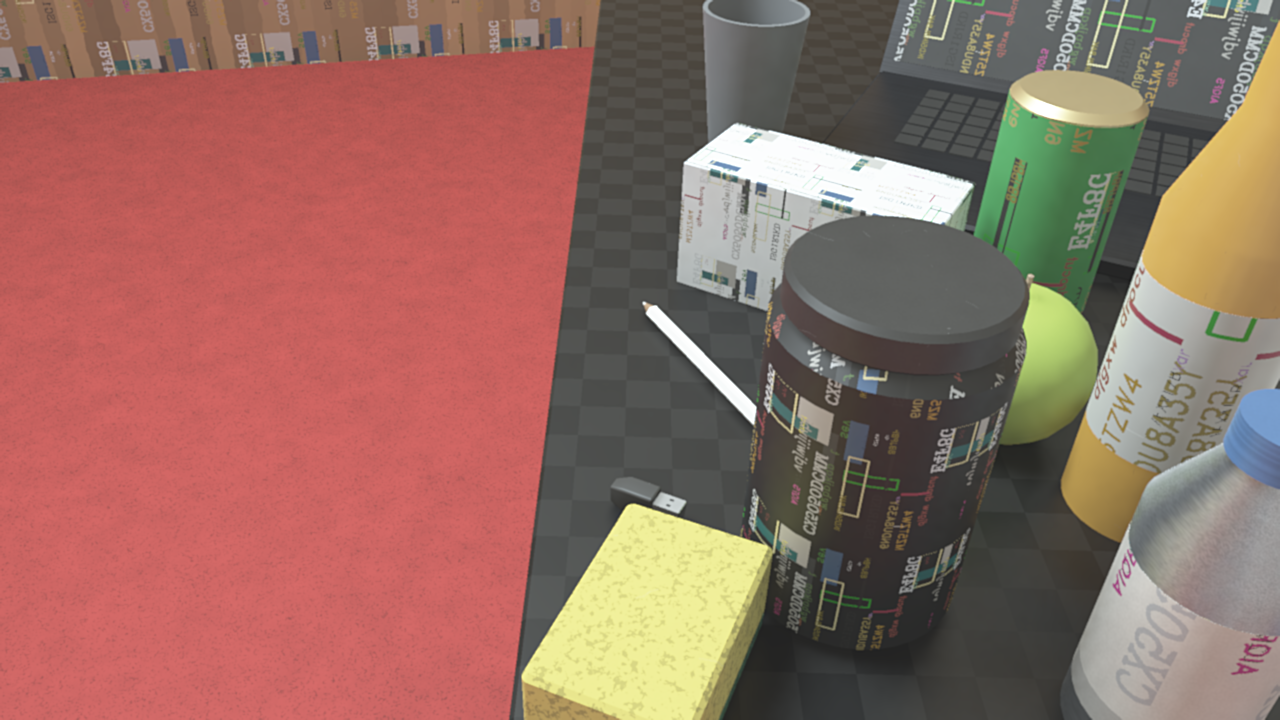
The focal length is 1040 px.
> Compute the depth of the jar at (879, 422) in camera coordinates. In inches, please. Round it. Leave out the unit.
13
> Tell me how far into the scene the can at (1060, 175) sits, measured from the camera. In inches, please. Round it. Leave out the unit.
20
> quick q: the cup at (751, 61) under 10 inches from the cam? True or false?
false
> Estimate the camera's range to the pencil at (702, 363). In inches, please. Round it. Leave out the unit.
20
> I need to know which is nearer the camera, pixel (1273, 642) or pixel (246, 717).
pixel (1273, 642)
> From pixel (1277, 264), how far is the jar at (879, 422)? In inches, please. Round it. Leave out the unit.
6
> i need the depth for pixel (1277, 264)
In inches, please. Round it. Leave out the unit.
14
> What depth would a depth sensor at the camera report for pixel (558, 588)? In inches, please. Round it. Leave out the unit.
16
